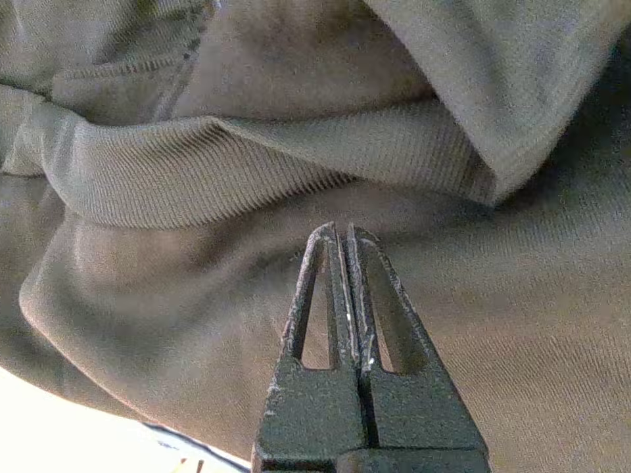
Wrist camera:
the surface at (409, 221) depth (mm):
135
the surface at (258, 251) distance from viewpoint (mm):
159
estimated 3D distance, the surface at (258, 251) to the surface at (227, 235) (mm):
14
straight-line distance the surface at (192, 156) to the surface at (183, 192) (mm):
15
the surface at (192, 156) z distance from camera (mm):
148
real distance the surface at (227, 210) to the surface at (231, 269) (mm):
24
